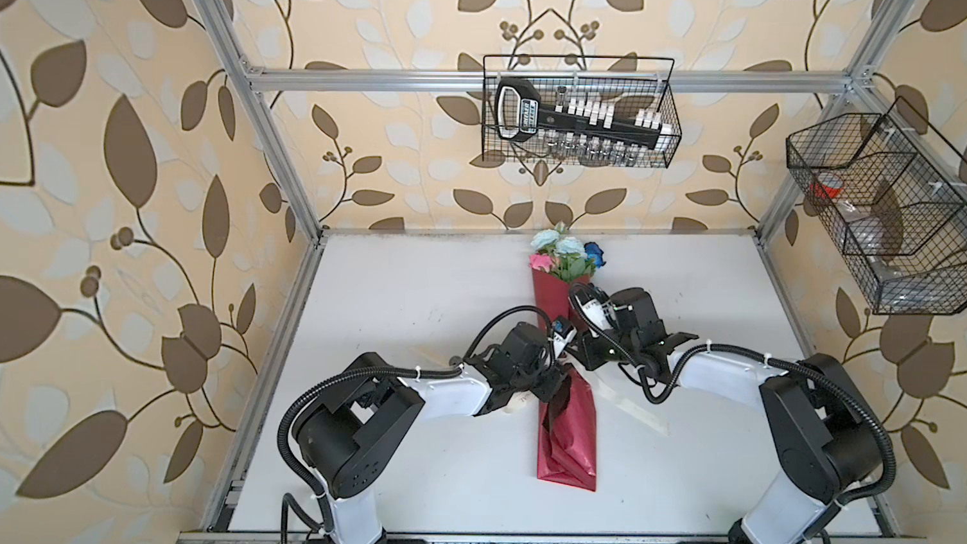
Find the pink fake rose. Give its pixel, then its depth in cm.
(540, 262), 109.2 cm
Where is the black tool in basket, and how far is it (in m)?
(521, 116), 0.879 m
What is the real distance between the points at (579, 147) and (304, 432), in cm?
68.4
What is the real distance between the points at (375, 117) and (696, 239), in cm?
83.9
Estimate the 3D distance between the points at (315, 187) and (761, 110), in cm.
103.8
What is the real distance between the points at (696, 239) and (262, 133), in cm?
105.6
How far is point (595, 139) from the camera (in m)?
0.877
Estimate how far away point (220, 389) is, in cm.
88.3
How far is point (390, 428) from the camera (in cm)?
48.0
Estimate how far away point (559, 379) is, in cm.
81.8
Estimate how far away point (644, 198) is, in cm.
118.3
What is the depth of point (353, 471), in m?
0.466
